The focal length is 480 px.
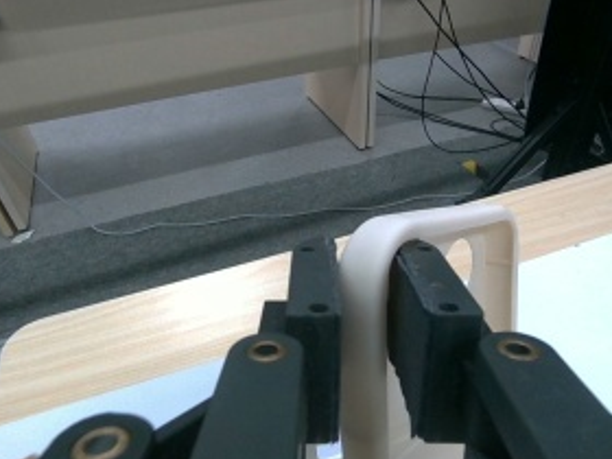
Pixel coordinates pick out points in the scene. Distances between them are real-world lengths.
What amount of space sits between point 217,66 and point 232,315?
1215 millimetres

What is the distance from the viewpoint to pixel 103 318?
0.338m

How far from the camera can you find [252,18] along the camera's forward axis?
135.5 cm

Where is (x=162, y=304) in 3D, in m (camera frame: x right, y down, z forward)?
(-0.103, 0.055, 0.345)

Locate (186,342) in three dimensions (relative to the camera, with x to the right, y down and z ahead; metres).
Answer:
(-0.079, 0.075, 0.314)

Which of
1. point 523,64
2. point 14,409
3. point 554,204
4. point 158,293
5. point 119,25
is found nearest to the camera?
point 14,409

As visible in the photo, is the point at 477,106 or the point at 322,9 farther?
the point at 477,106

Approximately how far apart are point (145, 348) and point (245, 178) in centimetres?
135.9

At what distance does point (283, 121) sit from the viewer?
77.33 inches

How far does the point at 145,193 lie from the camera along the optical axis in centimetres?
159.8

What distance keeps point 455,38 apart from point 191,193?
3.386 ft

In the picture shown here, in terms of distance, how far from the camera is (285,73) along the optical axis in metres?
1.493

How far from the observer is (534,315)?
294 millimetres

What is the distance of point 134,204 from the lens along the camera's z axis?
60.95 inches

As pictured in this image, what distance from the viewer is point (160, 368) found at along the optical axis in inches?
11.71

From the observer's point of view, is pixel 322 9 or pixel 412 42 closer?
pixel 322 9

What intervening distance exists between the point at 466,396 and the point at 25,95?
1439 mm

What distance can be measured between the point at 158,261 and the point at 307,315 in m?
1.324

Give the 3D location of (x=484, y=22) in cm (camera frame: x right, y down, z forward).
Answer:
(61.1, -70.8, 161.8)

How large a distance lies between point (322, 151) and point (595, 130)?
880 mm

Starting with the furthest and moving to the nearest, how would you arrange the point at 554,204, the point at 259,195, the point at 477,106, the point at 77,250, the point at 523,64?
the point at 523,64 → the point at 477,106 → the point at 259,195 → the point at 77,250 → the point at 554,204

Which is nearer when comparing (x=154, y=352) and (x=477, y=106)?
(x=154, y=352)

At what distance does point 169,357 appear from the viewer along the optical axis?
305 mm
